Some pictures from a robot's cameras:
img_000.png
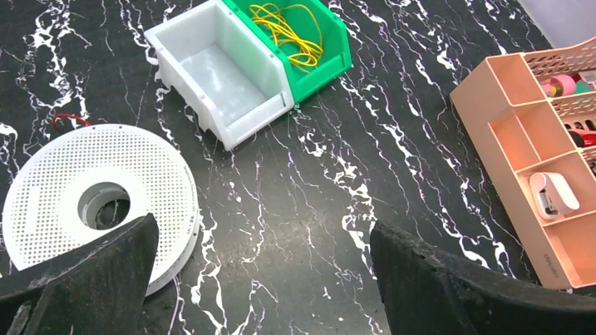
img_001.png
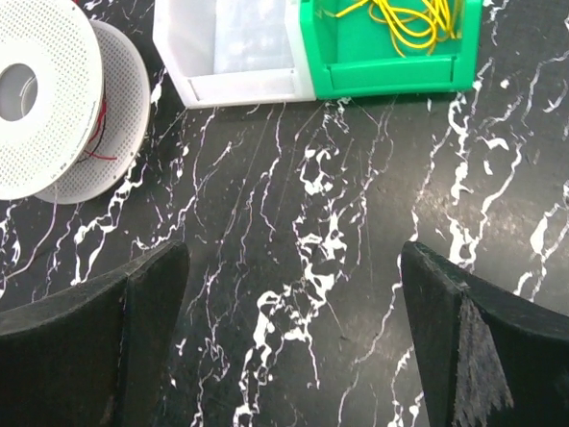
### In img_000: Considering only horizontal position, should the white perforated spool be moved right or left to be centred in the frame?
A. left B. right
B

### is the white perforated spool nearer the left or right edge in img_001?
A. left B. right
A

